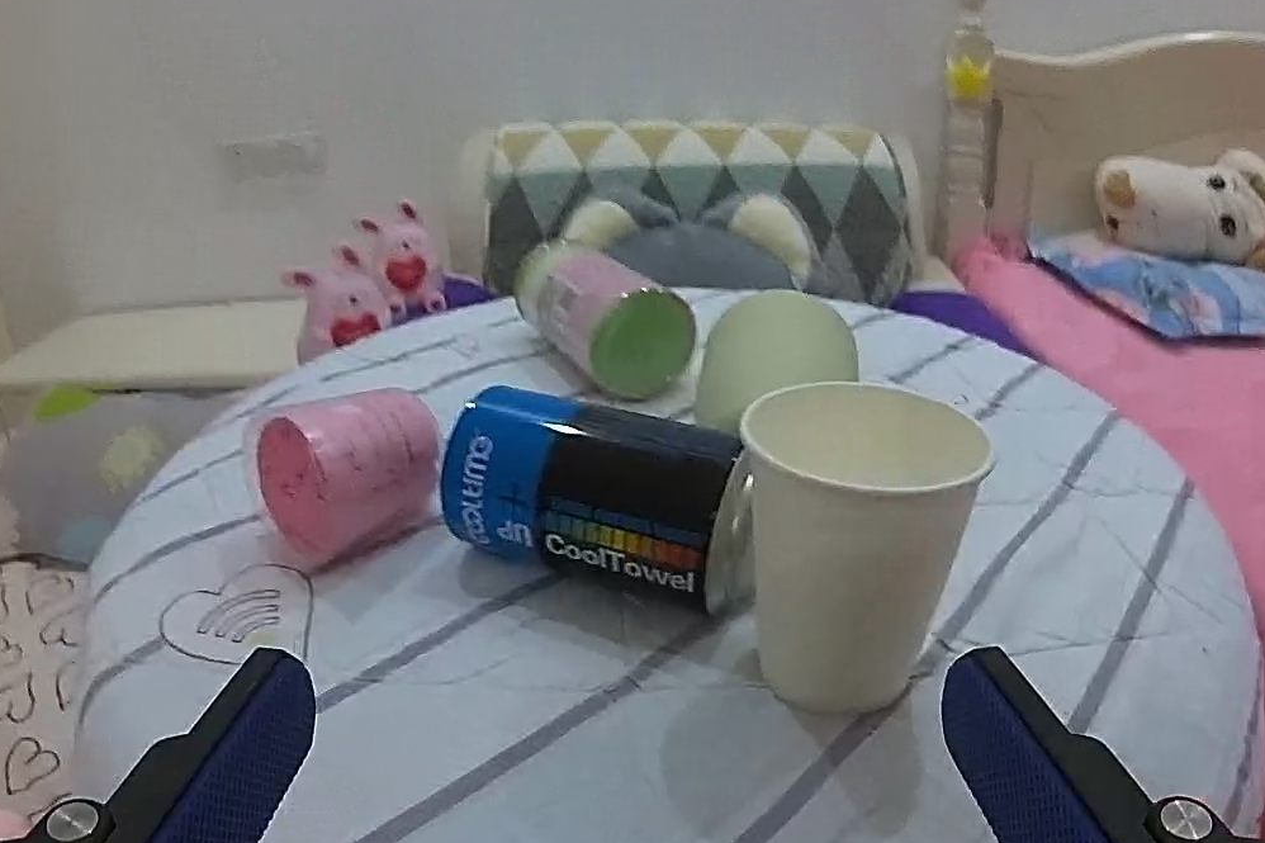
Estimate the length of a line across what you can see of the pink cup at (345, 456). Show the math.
Actual span ≈ 6.0 cm
Edge pixels: (322, 400), (381, 540)
Apparent span = √((381 - 322)² + (540 - 400)²) = 152 px
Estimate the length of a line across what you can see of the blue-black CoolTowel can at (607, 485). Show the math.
Actual span ≈ 5.8 cm
Edge pixels: (584, 575), (628, 411)
Apparent span = √((628 - 584)² + (575 - 411)²) = 170 px
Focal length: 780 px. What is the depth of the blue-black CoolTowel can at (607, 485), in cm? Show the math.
Depth = focal length × actual span / apparent span = 780 × 5.8 / 170 = 26.6 cm
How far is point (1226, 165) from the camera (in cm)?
102.5
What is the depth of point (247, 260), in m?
1.447
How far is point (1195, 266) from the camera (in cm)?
97.2
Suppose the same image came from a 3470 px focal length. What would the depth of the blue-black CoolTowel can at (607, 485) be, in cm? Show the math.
Depth = focal length × actual span / apparent span = 3470 × 5.8 / 170 = 118.4 cm
